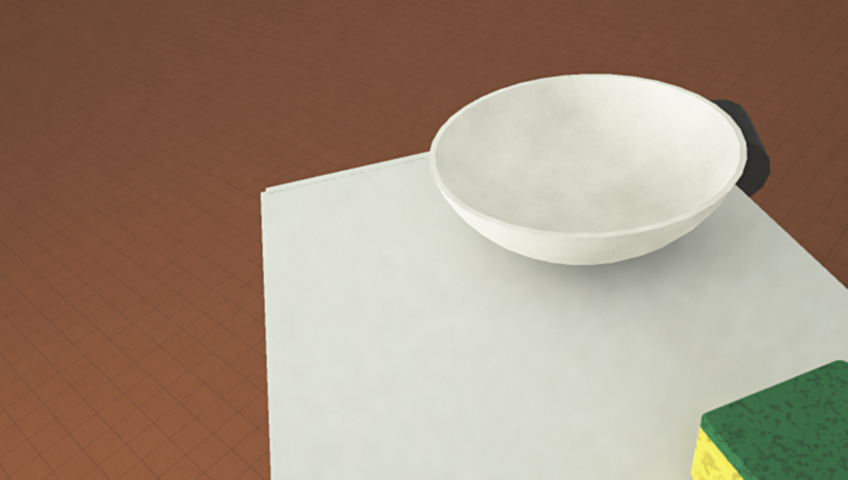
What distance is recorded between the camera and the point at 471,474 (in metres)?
0.26

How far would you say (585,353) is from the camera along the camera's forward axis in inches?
11.93

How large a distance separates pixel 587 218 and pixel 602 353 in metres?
0.09

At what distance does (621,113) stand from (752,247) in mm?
109

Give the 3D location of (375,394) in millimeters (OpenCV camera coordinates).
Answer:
(-21, 67, 301)

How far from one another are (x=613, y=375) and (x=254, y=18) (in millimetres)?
2548

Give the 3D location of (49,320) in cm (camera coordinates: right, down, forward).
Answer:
(-73.1, 15.7, 134.9)

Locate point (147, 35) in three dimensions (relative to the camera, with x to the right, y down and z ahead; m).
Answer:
(-1.034, -0.765, 2.583)

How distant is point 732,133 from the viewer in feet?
1.12

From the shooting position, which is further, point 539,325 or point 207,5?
point 207,5

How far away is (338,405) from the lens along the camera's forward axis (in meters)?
0.30

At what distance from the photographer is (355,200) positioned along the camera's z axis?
421 mm

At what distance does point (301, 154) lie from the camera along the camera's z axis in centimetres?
172.9

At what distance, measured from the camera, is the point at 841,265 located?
3.883 ft

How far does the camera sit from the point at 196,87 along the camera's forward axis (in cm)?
214.3

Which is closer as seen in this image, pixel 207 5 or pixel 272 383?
pixel 272 383

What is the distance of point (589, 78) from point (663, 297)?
14.8cm

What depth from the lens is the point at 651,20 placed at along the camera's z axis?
208.6 centimetres

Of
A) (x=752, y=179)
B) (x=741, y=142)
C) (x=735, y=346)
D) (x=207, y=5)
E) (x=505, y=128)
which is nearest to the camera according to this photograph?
(x=735, y=346)

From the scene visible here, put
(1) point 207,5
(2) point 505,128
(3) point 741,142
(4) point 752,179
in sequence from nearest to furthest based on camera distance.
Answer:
(3) point 741,142, (2) point 505,128, (4) point 752,179, (1) point 207,5

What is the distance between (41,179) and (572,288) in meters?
1.83

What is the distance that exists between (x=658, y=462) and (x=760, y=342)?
78 mm

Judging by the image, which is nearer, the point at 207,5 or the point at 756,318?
the point at 756,318
